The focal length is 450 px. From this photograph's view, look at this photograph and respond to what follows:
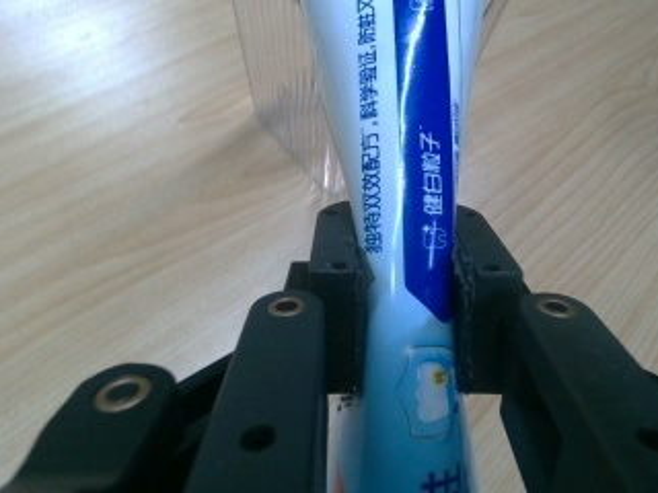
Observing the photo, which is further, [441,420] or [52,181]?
[52,181]

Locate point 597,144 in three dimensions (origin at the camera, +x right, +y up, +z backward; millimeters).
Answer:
(183, 70, -288)

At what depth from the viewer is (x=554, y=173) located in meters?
0.275

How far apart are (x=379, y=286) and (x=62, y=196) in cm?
22.4

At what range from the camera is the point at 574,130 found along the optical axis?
0.961 feet

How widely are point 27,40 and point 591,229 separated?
0.371 metres

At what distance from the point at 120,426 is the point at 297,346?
0.024 m

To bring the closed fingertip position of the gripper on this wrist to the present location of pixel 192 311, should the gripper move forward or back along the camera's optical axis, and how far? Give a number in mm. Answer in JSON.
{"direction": "forward", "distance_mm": 113}

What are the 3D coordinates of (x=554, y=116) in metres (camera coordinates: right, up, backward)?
(0.158, 0.091, -0.299)

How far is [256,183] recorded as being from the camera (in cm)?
25.9

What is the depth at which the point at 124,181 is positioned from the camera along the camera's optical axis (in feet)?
0.835

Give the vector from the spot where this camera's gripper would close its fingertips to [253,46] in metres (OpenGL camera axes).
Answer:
(-0.056, 0.101, -0.113)

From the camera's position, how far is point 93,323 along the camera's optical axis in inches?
8.60

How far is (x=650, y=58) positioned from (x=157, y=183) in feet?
1.249

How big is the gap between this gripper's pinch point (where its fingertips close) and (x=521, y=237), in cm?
16.9

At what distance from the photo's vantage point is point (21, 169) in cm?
25.5

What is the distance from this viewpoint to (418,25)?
0.281 ft

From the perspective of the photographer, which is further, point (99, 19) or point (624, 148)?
point (99, 19)

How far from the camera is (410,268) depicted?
3.34 inches

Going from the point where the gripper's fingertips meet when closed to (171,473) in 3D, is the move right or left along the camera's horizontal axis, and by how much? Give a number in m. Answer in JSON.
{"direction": "left", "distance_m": 0.040}

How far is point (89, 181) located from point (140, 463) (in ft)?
0.776

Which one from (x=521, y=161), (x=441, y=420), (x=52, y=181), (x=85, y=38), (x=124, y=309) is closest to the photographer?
(x=441, y=420)

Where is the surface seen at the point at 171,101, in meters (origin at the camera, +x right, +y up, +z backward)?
(-0.096, 0.089, -0.283)

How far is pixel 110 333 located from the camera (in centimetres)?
21.7

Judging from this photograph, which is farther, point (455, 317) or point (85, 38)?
point (85, 38)

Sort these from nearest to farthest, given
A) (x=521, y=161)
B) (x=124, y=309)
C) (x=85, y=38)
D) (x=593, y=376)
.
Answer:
(x=593, y=376)
(x=124, y=309)
(x=521, y=161)
(x=85, y=38)

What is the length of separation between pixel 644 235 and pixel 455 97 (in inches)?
9.48
